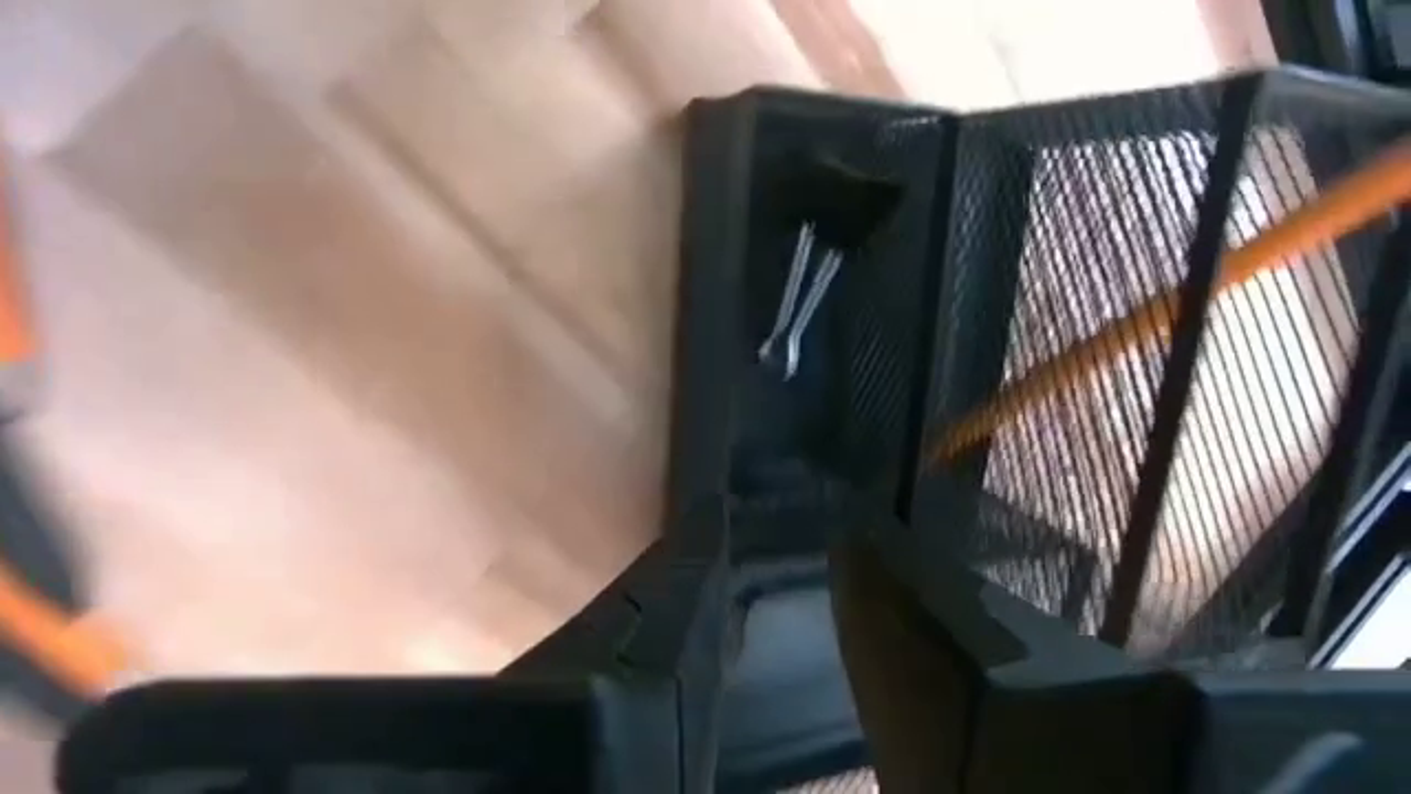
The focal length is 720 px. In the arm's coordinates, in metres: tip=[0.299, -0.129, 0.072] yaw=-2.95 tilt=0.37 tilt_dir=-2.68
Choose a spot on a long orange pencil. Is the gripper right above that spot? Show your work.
Long orange pencil: at (1363, 197)
Spot straight below the gripper: (646, 390)
Offset right in the image ≈ 0.102 m
Offset up in the image ≈ 0.048 m
Image right, in the arm's axes = (cos(yaw), sin(yaw)) = (cos(-2.95), sin(-2.95)) = (-0.982, -0.190)
Image up, in the arm's axes = (-sin(yaw), cos(yaw)) = (0.190, -0.982)
Move = offset right * image right + offset up * image up = 0.102 * (-0.982, -0.190) + 0.048 * (0.190, -0.982) = (-0.091, -0.067) m
Goal = tip + move = (0.299, -0.129) + (-0.091, -0.067) = (0.208, -0.196) m
Distance to move = sqrt((-0.091)^2 + (-0.067)^2) = 0.113 m
Lined up (within 0.02 m)? 0.113 >= 0.02, so no
